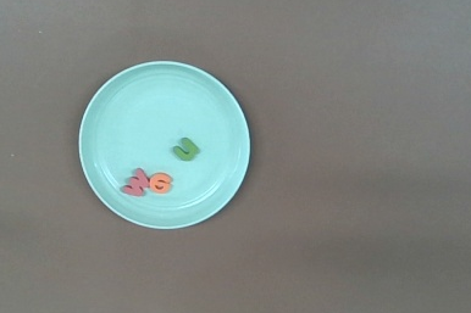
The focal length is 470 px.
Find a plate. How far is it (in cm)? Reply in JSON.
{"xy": [155, 105], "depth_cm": 55.2}
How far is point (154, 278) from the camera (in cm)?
61.6
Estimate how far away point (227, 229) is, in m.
0.60
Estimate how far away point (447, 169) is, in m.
0.57
